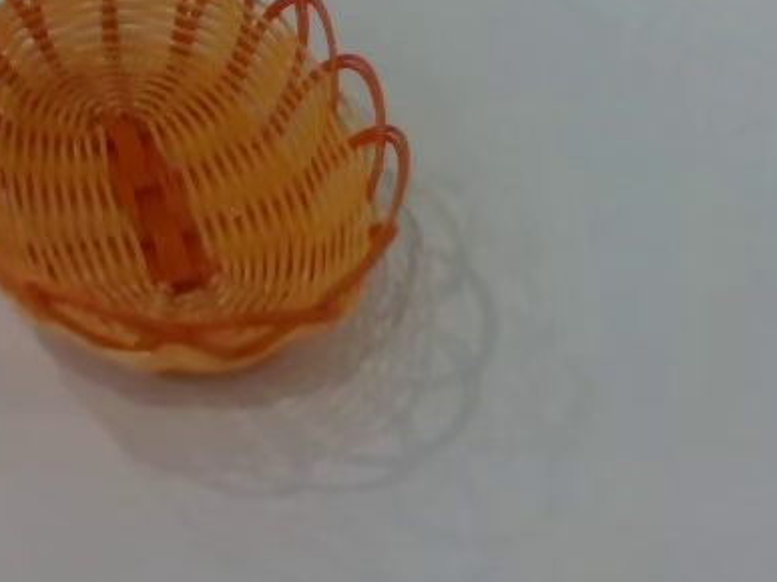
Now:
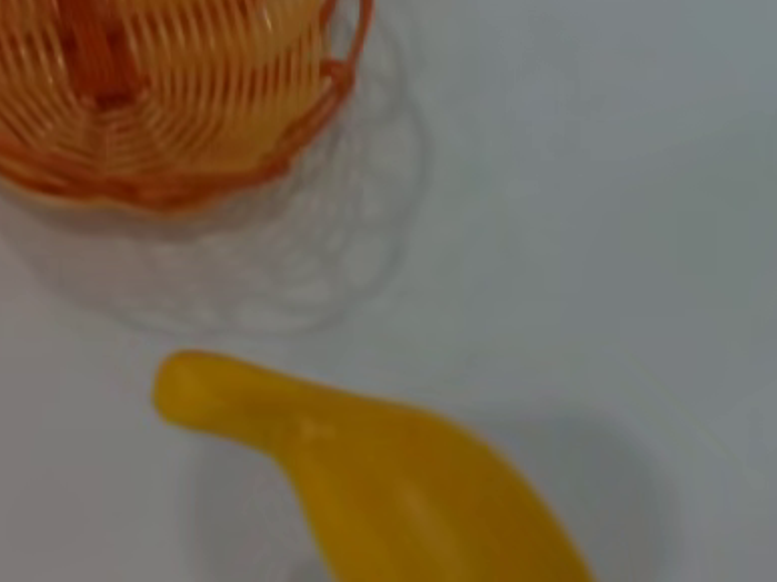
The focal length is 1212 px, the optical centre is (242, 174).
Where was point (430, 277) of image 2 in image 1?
[502, 426]
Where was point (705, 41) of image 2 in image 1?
[763, 201]
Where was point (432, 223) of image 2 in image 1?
[501, 377]
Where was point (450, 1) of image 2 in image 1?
[505, 185]
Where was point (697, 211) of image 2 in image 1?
[774, 351]
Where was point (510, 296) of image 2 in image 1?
[586, 439]
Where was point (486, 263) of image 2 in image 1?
[559, 411]
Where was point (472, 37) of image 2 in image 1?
[529, 214]
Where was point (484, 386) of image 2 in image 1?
[566, 525]
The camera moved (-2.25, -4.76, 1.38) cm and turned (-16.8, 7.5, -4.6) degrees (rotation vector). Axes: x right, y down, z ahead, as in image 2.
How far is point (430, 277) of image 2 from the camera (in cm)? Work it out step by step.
In image 1: (502, 426)
Lens distortion: small
Corrected for the turn = (502, 426) rotated by (16.8, -7.5, 4.6) degrees = (329, 78)
Disparity in y = 78 - 277 = -199 px
Pixels from centre = 78 - 174 = -96 px
Depth = (focal length * move down - pixels from centre * move ahead) / disparity = (1212 * (-4.76) - (-96) * 1.38) / (-199) = (-5769.12 - (-132.48)) / (-199) = -5636.64 / (-199) = 28.3 cm
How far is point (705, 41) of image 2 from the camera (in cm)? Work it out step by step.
In image 1: (763, 201)
Lens distortion: small
Corrected for the turn = (763, 201) rotated by (16.8, -7.5, 4.6) degrees = (607, -120)
Disparity in y = -120 - 41 = -161 px
Pixels from centre = -120 - 174 = -294 px
Depth = (focal length * move down - pixels from centre * move ahead) / disparity = (1212 * (-4.76) - (-294) * 1.38) / (-161) = (-5769.12 - (-405.72)) / (-161) = -5363.4 / (-161) = 33.3 cm
